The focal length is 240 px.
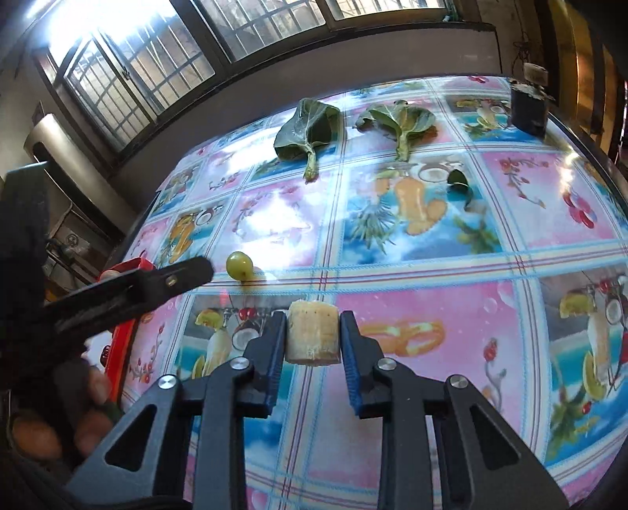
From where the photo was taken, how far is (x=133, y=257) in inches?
14.15

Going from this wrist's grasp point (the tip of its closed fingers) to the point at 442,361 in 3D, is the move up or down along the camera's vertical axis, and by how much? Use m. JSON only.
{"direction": "down", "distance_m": 0.022}

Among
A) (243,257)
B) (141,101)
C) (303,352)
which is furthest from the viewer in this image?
(141,101)

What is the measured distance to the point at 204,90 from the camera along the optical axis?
103.6cm

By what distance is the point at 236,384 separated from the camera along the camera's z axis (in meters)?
0.069

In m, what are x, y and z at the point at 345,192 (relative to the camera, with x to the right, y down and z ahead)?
(0.032, -0.062, 0.222)

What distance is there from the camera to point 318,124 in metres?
0.289

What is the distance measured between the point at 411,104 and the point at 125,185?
2073 mm

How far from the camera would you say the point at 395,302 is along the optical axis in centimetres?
14.5

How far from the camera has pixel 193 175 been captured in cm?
42.2

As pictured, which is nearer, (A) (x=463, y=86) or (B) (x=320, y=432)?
(B) (x=320, y=432)

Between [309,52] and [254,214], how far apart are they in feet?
3.328

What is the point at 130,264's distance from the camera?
28.4 centimetres

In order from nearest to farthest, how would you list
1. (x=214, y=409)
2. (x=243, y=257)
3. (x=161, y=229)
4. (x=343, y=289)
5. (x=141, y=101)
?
(x=214, y=409)
(x=343, y=289)
(x=243, y=257)
(x=161, y=229)
(x=141, y=101)

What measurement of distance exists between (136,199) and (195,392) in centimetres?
215.5

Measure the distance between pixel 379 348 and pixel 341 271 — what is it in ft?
0.296

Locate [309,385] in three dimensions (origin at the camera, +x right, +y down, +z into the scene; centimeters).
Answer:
(-0.1, 7.8, 13.5)

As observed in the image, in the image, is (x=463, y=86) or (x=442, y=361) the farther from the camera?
(x=463, y=86)

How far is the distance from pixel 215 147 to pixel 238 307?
0.398m

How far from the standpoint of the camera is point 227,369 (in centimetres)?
7.2

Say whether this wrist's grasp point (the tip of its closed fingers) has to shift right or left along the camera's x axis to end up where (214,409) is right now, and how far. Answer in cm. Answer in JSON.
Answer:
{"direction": "left", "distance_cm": 2.8}

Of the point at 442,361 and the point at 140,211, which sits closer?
the point at 442,361

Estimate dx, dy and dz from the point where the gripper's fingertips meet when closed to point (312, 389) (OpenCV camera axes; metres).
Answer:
(0.000, 0.044, 0.003)

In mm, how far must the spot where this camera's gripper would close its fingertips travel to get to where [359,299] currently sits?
42

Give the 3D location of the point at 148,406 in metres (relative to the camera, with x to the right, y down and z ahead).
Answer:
(-0.049, 0.045, 0.050)

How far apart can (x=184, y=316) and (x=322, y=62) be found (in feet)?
3.700

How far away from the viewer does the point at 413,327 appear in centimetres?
13.1
